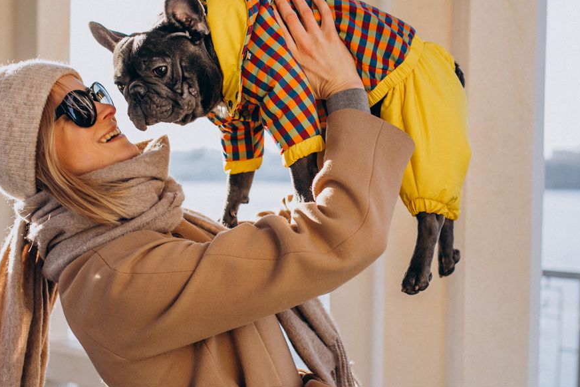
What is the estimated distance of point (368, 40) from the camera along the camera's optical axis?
37.6 inches

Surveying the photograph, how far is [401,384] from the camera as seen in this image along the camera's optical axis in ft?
6.42

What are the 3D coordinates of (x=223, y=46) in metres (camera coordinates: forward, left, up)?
(0.88, 0.08, 0.19)

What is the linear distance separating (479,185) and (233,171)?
0.92 m

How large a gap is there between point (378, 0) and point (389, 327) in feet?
3.10

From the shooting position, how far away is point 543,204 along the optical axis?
190cm

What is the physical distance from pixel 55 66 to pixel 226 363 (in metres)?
0.52

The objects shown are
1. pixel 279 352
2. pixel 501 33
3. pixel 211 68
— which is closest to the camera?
pixel 211 68

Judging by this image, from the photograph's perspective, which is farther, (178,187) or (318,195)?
(178,187)

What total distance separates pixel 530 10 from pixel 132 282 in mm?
1281

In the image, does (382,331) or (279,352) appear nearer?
(279,352)

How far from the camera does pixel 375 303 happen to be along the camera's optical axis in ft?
6.69

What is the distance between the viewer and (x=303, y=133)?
2.92 ft

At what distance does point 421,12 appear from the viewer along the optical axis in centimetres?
186

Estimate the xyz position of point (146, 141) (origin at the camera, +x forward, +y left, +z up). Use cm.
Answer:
(122, 25, 9)

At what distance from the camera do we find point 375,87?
0.98 m

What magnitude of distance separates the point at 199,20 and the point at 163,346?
45 cm

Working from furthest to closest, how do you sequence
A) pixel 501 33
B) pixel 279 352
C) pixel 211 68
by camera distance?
pixel 501 33
pixel 279 352
pixel 211 68

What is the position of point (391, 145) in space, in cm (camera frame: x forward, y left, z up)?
(94, -14, 6)

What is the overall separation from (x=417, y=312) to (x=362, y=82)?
1115mm

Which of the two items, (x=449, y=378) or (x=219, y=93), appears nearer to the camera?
(x=219, y=93)

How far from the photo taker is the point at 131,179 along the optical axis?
1057 mm

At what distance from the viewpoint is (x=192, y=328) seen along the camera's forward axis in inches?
37.3
